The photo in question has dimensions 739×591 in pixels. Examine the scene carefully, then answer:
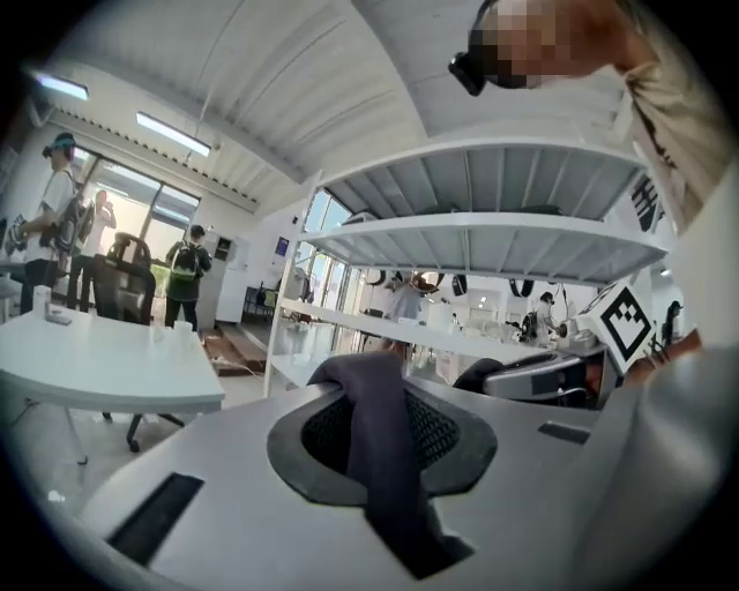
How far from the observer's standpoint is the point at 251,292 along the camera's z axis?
3381mm

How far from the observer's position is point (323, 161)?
201.4cm

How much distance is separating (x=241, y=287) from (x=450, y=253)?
3.791 metres

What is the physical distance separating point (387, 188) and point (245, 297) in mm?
3544

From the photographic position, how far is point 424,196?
1.060m

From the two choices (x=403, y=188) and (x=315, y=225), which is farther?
(x=315, y=225)

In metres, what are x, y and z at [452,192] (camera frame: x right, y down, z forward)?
(0.491, -0.642, 0.945)

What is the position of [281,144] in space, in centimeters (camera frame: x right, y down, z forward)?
(-122.1, -199.1, 172.6)

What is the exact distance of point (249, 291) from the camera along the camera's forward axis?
3364mm

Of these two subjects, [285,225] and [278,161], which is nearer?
[278,161]

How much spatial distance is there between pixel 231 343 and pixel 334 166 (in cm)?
293.0

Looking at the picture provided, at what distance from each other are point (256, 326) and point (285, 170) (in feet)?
10.279

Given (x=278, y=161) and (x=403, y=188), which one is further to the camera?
(x=278, y=161)

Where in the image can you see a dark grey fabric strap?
(387, 451)

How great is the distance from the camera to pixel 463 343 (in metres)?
0.476

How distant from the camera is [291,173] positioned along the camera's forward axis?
214.2cm

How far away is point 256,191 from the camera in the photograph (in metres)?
2.831

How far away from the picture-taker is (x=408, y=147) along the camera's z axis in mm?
1406
